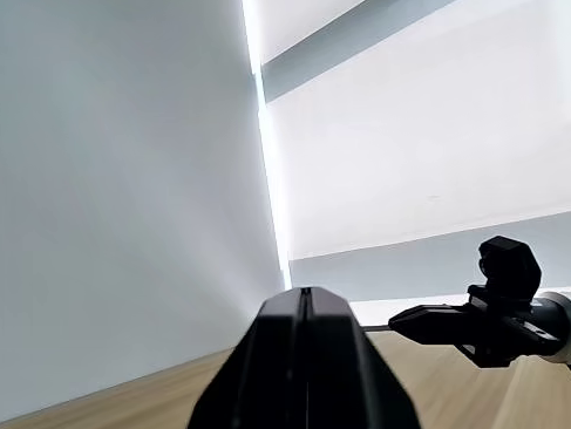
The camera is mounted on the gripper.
The range from the camera to the spot at (x=369, y=124) is 37.5 in.
In the comparison between the spot at (x=250, y=222) and the spot at (x=239, y=352), the closer to the camera is the spot at (x=239, y=352).
The image puts the spot at (x=201, y=244) at a depth of 36.1 in.
Comparing the spot at (x=158, y=252) and the spot at (x=235, y=302), the more distant object is the spot at (x=235, y=302).
